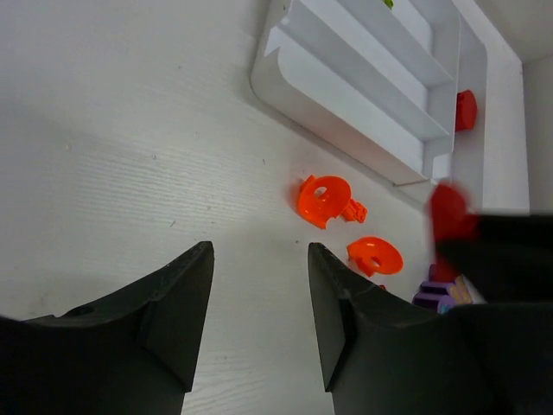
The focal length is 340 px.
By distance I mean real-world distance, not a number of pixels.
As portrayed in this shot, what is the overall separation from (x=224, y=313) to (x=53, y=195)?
5.17 inches

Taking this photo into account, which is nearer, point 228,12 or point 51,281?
point 51,281

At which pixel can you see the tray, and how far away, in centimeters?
[346,96], 34.3 centimeters

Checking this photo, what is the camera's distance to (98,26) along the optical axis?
204 millimetres

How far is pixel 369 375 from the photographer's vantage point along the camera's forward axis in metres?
0.062

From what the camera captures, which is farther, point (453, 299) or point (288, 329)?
point (453, 299)

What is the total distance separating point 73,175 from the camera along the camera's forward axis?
7.48 inches

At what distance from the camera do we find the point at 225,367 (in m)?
0.239

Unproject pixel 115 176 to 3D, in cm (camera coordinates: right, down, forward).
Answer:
(-9.9, -2.2, 20.4)

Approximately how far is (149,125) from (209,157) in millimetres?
46

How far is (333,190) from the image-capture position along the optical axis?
0.965 feet

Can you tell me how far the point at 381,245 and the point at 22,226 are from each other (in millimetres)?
294

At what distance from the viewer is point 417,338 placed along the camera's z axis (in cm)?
4.5

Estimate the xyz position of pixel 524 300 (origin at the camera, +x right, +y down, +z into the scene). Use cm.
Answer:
(13.4, 4.8, 18.3)

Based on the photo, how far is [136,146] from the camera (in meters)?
0.213

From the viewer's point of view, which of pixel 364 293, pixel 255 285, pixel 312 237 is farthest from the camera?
pixel 312 237

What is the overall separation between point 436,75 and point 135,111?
37.5 cm

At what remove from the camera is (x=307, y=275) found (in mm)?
294
